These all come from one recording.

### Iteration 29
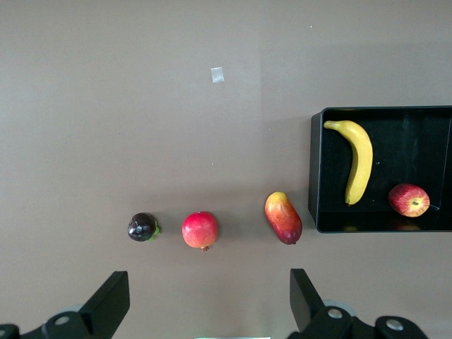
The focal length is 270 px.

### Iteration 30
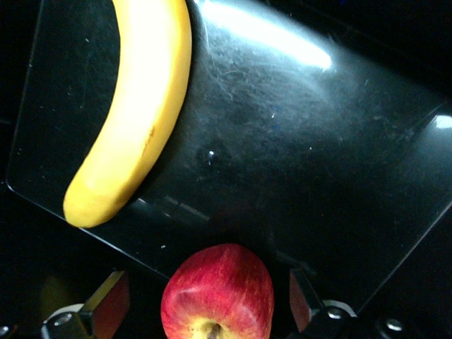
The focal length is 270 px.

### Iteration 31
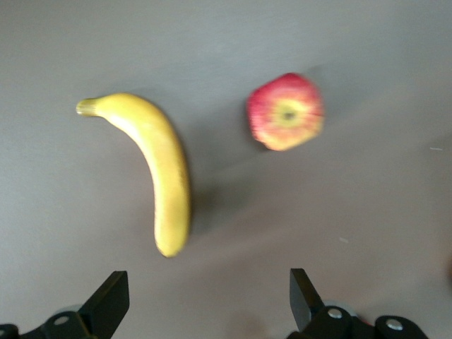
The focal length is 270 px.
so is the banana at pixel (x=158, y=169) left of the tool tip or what yes
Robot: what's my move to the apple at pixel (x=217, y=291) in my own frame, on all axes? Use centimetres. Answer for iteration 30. right 0.5 cm, down 0.2 cm, back 1.5 cm
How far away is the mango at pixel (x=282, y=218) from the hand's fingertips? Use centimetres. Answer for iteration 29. 44.0 cm
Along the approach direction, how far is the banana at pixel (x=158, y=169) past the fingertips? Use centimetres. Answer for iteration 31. 12.0 cm
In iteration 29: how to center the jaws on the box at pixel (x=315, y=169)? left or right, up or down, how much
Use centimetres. right 18.5 cm, up 3.3 cm
